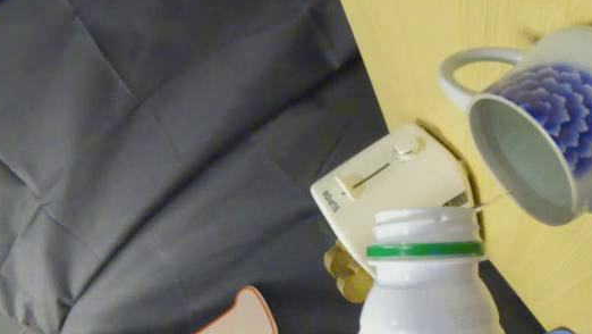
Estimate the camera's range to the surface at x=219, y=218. 67.8 centimeters
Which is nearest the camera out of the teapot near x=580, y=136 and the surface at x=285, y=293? The teapot near x=580, y=136
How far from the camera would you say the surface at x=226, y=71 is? 73.8 centimeters
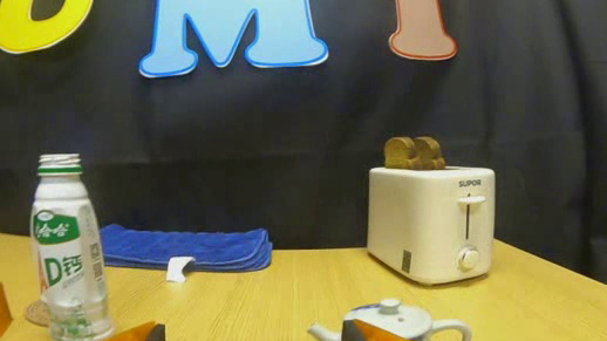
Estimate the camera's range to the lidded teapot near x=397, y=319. 21.6 centimeters
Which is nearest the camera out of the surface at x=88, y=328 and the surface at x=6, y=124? The surface at x=88, y=328
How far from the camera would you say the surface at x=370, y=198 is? 60.8 centimeters
